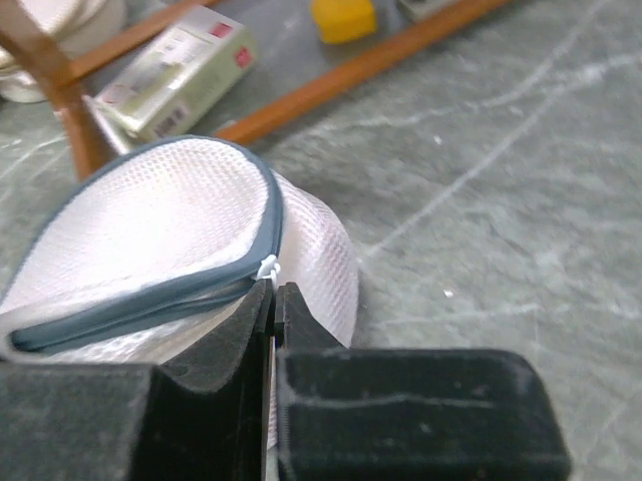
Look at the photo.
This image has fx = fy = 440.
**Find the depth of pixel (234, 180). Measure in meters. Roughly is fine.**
Somewhere near 0.20 meters.

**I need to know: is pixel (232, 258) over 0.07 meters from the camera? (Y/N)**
Y.

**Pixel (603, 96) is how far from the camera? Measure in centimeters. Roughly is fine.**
Looks like 29 centimeters.

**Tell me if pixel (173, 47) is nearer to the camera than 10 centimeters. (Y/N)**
N.

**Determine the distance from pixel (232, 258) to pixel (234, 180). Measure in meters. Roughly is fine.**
Just about 0.06 meters.

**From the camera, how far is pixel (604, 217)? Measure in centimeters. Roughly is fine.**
I'd say 26 centimeters.

